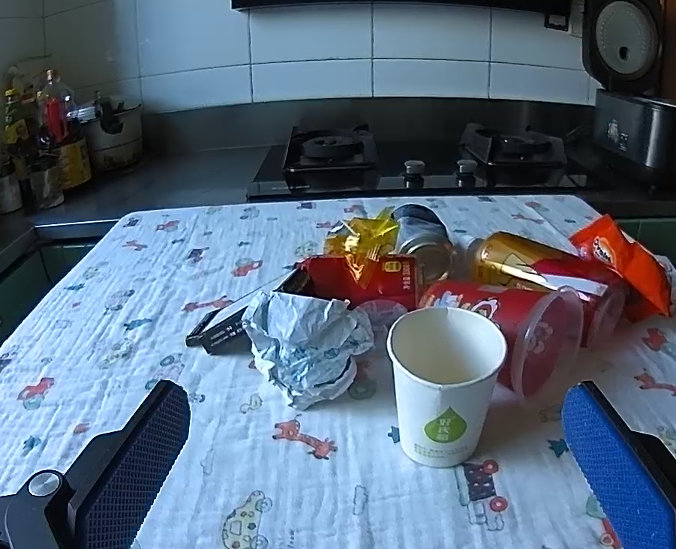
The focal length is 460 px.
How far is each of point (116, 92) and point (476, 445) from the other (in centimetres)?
128.4

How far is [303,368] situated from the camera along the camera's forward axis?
301 millimetres

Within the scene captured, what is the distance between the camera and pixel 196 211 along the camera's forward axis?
2.383 feet

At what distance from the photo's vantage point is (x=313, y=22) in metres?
1.076

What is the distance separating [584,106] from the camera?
1.160m

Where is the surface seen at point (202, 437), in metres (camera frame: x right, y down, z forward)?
(-0.096, 0.115, 0.303)

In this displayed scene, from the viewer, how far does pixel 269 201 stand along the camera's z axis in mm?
787

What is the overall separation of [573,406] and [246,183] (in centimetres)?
85.2

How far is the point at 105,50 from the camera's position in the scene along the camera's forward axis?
3.540 ft

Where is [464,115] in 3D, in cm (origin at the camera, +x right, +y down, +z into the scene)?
(33.9, -43.4, 117.6)

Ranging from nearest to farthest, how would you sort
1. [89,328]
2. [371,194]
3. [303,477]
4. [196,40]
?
1. [303,477]
2. [89,328]
3. [371,194]
4. [196,40]

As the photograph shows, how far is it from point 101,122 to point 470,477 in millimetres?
1057

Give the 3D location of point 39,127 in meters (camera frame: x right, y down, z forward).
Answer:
(-0.690, -0.322, 0.859)

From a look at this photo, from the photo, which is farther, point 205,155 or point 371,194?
point 205,155

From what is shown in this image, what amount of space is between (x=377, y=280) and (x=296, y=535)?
8.31 inches

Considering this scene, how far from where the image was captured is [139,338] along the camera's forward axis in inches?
16.26

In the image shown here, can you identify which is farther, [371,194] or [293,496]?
[371,194]

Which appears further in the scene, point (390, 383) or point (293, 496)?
point (390, 383)

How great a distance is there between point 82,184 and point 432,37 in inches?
37.98

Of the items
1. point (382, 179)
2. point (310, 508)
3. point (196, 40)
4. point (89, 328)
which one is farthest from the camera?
point (196, 40)

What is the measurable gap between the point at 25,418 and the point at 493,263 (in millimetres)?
440

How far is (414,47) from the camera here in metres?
1.107

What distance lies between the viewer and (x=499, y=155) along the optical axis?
37.16 inches
